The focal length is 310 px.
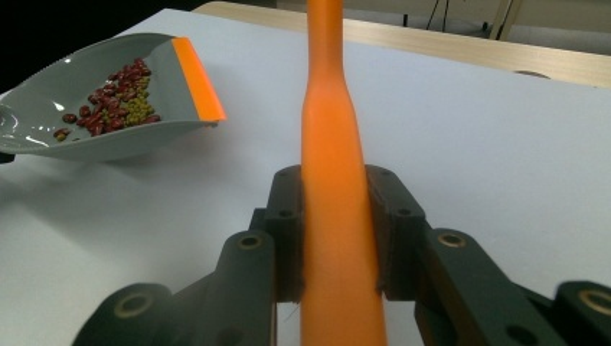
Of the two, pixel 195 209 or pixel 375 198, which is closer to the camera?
pixel 375 198

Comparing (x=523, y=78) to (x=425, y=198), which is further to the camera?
(x=523, y=78)

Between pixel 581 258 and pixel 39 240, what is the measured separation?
359 mm

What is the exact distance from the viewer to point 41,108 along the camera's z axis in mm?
271

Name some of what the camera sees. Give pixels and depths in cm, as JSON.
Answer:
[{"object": "brush handle", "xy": [332, 201], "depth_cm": 9.2}]

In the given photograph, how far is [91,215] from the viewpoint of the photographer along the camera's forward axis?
9.50 inches

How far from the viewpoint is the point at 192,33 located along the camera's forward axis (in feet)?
1.475

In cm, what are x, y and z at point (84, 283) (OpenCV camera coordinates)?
(-14.4, 7.2, 20.3)

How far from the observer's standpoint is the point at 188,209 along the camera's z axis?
0.767 feet

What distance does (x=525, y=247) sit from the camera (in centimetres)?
18.5

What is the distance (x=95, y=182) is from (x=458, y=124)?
311 mm

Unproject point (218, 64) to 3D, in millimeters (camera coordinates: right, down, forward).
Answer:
(-105, -131, 380)

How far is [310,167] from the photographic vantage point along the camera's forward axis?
4.07 inches

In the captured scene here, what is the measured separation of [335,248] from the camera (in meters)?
0.084

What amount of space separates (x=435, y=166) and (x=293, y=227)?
188mm

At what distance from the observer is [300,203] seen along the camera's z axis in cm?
8.7

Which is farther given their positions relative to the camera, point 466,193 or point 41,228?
point 41,228

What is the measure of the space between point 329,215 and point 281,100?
0.241m
